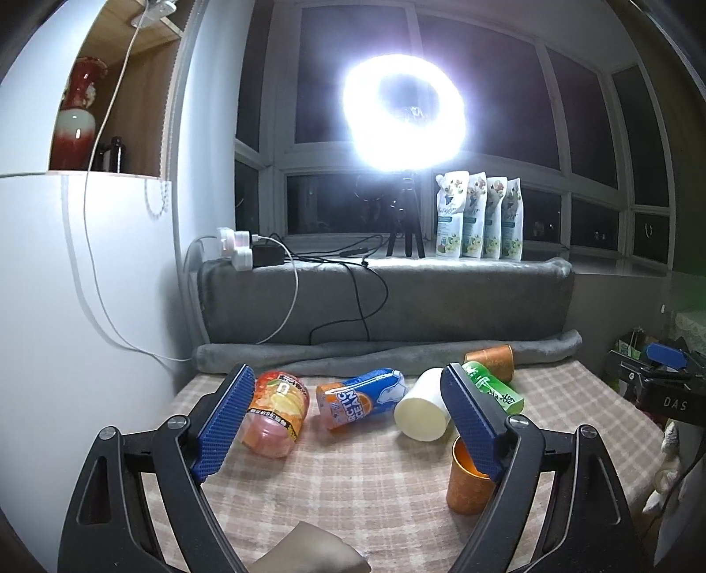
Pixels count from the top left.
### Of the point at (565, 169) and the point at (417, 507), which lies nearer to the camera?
point at (417, 507)

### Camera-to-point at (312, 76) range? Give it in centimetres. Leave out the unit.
101

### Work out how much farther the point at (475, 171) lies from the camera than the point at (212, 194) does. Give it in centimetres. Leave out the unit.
50

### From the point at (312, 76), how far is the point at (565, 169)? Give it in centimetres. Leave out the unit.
146

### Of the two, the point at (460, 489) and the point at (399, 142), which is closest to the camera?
point at (460, 489)

